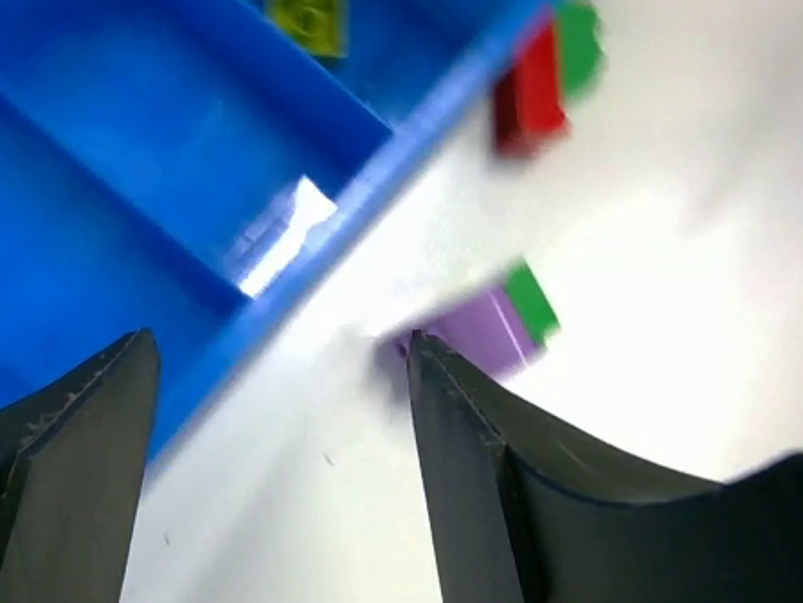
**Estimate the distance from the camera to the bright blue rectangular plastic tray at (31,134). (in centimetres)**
roughly 30.4 centimetres

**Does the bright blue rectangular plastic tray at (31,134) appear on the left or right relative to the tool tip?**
left

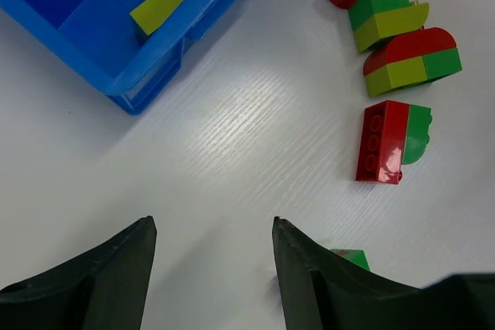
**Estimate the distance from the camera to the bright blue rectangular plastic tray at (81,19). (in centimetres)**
roughly 25.0 centimetres

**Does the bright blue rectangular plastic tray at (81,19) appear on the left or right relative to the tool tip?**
left

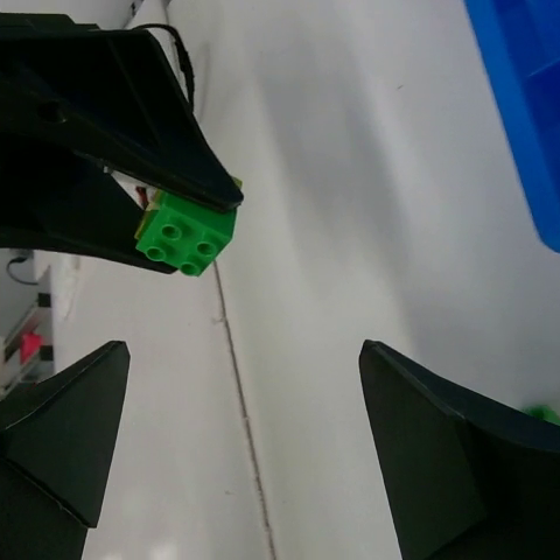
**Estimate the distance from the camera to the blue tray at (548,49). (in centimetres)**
roughly 25.7 centimetres

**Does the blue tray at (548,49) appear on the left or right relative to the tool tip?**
right

